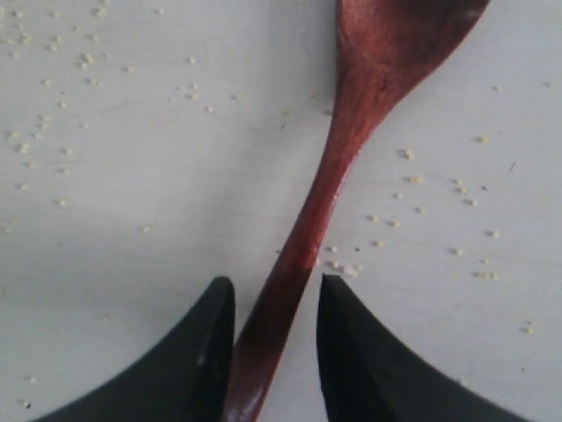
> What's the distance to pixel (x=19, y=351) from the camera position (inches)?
Pixel (x=19, y=351) has a depth from the camera of 5.6 inches.
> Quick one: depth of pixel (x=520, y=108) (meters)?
Pixel (x=520, y=108) is at a depth of 0.134 meters.
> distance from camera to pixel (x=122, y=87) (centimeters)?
From where the picture was taken, pixel (x=122, y=87) is about 14.0 centimeters away.
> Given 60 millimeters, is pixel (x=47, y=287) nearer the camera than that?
no
